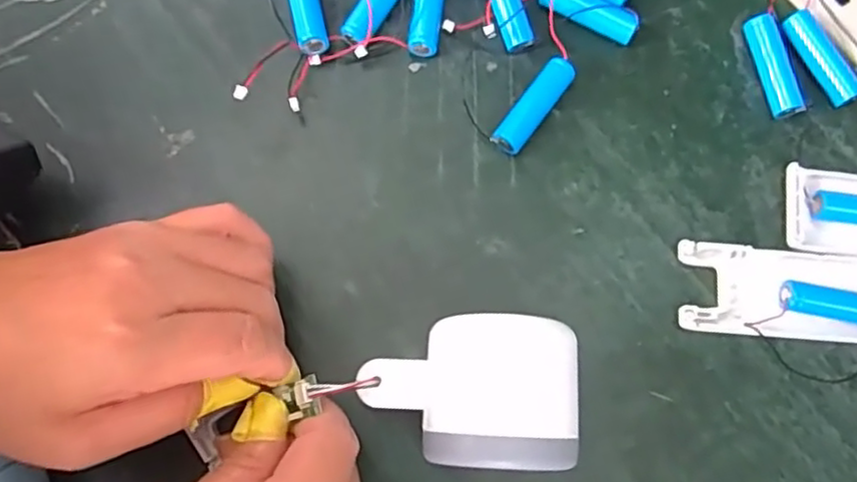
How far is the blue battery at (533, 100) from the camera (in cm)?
31.5
